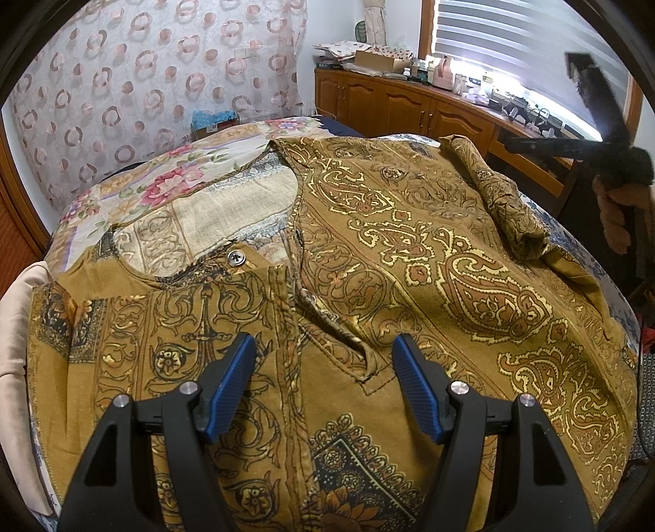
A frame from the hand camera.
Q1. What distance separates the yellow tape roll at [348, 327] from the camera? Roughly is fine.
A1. I don't see the yellow tape roll anywhere in the frame.

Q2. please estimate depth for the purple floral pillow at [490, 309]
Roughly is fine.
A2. I can't answer that: there isn't a purple floral pillow in the photo.

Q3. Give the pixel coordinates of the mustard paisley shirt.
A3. [410, 266]

